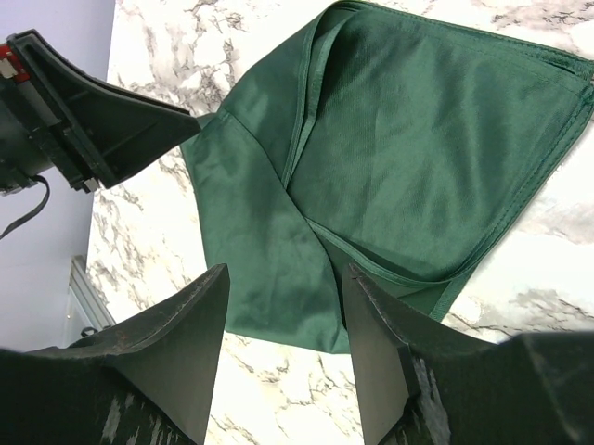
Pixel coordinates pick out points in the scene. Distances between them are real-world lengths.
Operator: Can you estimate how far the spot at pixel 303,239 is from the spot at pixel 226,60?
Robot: roughly 202 mm
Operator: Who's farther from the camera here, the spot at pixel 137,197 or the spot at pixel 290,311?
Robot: the spot at pixel 137,197
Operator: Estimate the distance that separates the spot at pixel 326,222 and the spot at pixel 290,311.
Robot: roughly 91 mm
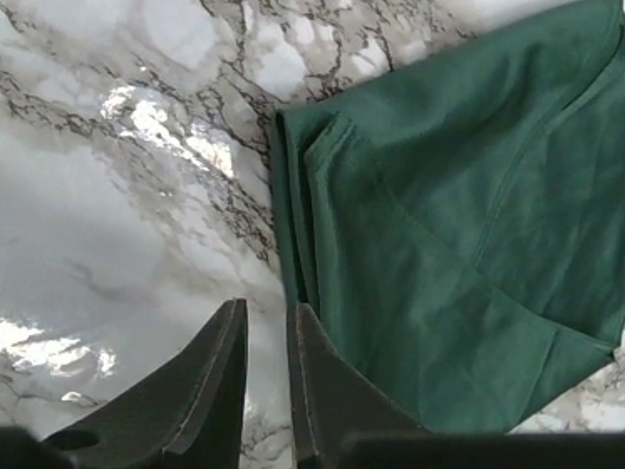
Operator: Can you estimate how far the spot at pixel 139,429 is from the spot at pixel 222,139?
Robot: roughly 183 mm
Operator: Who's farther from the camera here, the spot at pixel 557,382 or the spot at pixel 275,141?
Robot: the spot at pixel 557,382
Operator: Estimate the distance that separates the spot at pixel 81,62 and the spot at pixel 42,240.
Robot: roughly 62 mm
